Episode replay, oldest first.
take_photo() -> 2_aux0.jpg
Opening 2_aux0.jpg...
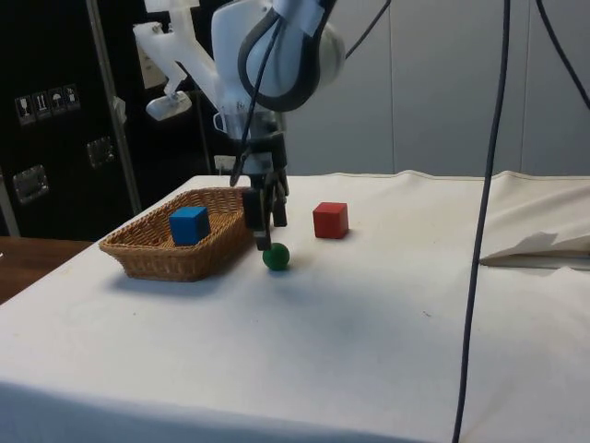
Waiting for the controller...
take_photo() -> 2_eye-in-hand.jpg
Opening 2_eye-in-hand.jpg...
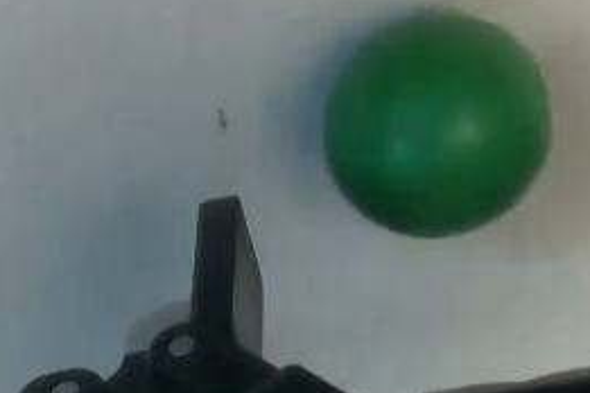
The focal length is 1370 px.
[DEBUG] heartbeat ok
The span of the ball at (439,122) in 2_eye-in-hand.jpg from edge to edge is 43mm.
